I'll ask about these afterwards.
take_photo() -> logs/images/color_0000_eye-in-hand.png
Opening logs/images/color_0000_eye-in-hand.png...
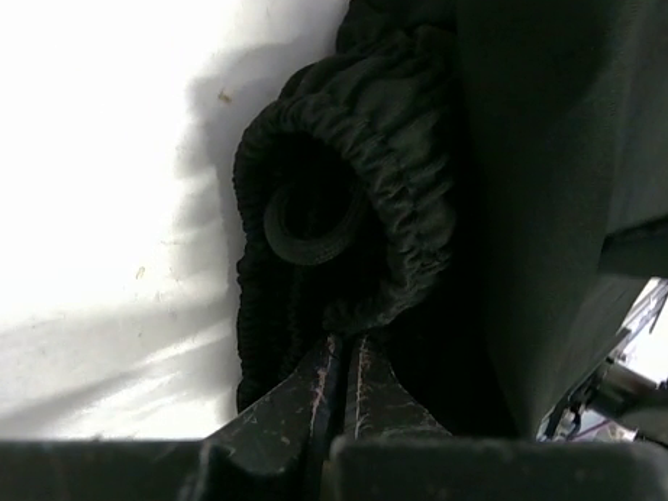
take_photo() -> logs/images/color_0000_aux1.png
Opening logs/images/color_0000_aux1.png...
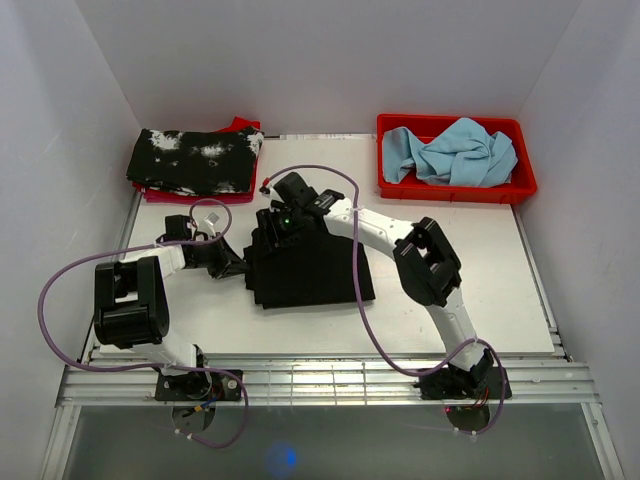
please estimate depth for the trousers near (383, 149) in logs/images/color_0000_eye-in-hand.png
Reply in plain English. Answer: Measured from the camera, the trousers near (383, 149) in logs/images/color_0000_eye-in-hand.png is 11.1 centimeters away.
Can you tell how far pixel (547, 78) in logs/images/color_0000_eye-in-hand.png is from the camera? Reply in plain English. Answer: From where the picture was taken, pixel (547, 78) in logs/images/color_0000_eye-in-hand.png is about 10.9 centimeters away.
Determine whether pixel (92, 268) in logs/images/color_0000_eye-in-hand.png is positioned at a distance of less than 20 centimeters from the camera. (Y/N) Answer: Y
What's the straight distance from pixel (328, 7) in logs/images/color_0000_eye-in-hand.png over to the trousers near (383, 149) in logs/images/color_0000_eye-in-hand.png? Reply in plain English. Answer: Measured in 3D, the distance from pixel (328, 7) in logs/images/color_0000_eye-in-hand.png to the trousers near (383, 149) in logs/images/color_0000_eye-in-hand.png is 5.0 centimeters.
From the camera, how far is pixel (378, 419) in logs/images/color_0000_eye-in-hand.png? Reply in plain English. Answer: Pixel (378, 419) in logs/images/color_0000_eye-in-hand.png sits 8.7 centimeters from the camera.
